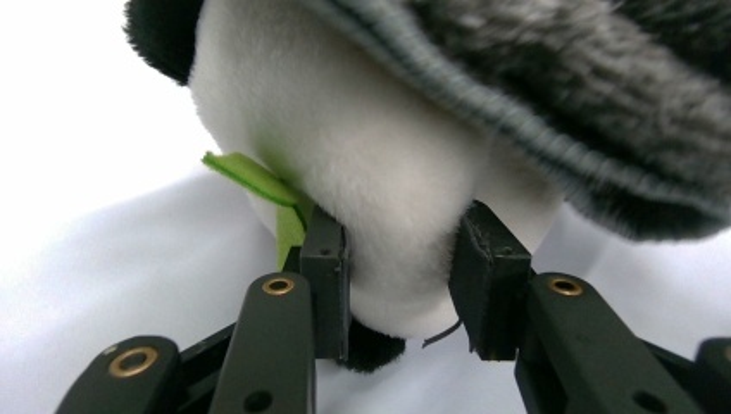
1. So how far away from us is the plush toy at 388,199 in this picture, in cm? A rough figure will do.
9 centimetres
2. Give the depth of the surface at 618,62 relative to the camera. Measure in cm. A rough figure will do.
8 centimetres
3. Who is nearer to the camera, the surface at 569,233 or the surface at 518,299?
The surface at 518,299
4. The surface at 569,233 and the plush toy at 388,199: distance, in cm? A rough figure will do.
20 centimetres
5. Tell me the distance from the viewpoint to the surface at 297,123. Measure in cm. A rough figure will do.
9 centimetres
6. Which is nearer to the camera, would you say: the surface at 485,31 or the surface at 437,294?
The surface at 485,31
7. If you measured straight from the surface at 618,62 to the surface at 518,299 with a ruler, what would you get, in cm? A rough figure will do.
5 centimetres
